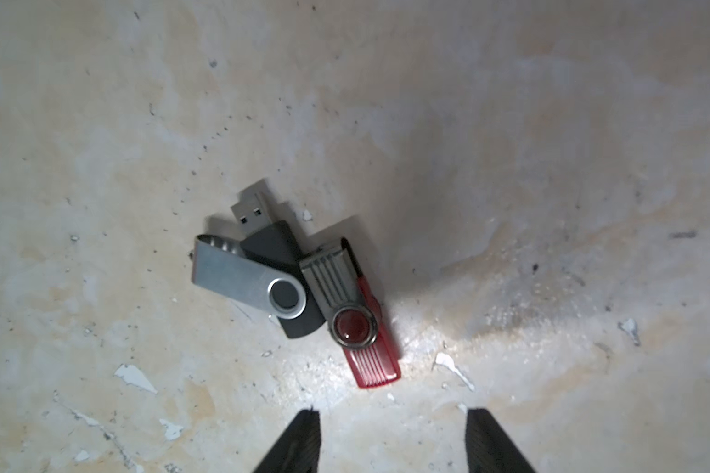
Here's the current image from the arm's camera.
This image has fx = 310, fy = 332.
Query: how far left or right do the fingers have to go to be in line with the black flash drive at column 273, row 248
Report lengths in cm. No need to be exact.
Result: left: 4 centimeters
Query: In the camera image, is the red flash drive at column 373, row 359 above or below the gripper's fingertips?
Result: above
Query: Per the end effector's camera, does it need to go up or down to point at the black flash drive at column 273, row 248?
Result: up
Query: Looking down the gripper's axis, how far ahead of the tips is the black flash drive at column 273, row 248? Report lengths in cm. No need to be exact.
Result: 4 centimeters
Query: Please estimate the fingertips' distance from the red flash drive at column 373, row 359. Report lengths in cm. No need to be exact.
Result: 3 centimeters
